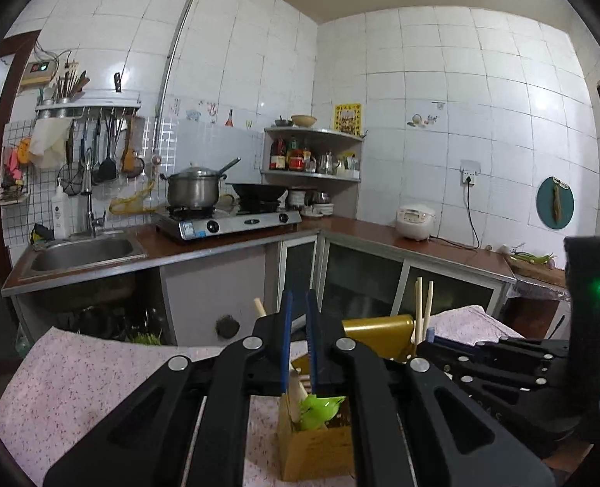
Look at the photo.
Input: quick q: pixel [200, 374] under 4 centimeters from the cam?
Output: No.
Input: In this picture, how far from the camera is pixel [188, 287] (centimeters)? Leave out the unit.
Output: 84.5
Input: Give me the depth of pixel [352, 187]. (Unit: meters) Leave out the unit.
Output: 1.806
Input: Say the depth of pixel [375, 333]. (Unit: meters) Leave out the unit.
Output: 0.198
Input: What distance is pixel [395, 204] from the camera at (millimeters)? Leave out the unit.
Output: 1611
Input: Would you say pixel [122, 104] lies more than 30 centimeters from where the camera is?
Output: Yes.
